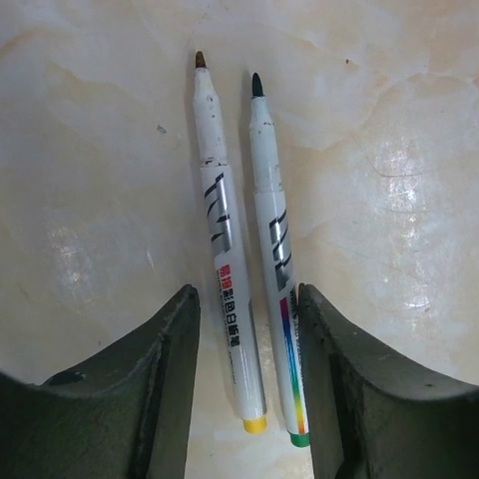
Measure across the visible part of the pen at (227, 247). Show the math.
Actual size ≈ 13.3 cm
Opposite edges: (199, 51), (255, 432)
Apparent size = √((255 - 199)² + (432 - 51)²) = 385 px
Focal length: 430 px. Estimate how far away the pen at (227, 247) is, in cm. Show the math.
Depth = focal length · actual size / apparent size = 430 · 13.3 / 385 = 14.9 cm
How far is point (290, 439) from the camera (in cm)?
16.5
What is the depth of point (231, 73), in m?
0.134
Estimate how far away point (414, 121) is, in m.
0.144
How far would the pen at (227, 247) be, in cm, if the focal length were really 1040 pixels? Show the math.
Depth = focal length · actual size / apparent size = 1040 · 13.3 / 385 = 35.9 cm
